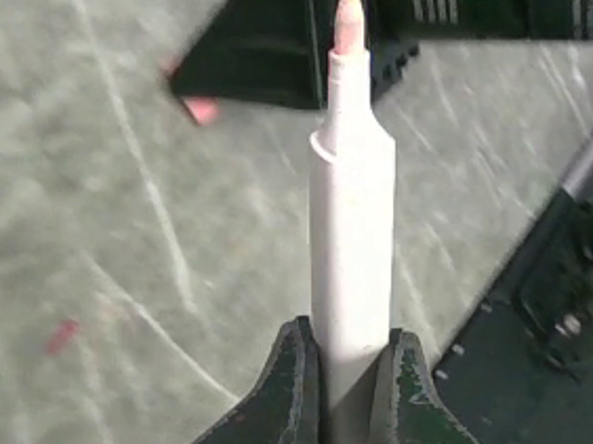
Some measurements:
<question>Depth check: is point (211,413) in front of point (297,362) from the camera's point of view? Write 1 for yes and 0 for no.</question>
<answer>0</answer>
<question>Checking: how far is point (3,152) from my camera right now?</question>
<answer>Somewhere near 12.9in.</answer>
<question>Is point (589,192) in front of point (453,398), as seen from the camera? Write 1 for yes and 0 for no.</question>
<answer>0</answer>
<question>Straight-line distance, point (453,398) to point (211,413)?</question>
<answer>5.5in</answer>
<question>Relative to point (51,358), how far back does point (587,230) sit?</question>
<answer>About 7.9in further away.</answer>
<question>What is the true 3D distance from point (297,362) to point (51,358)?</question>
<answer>About 8.3in apart.</answer>
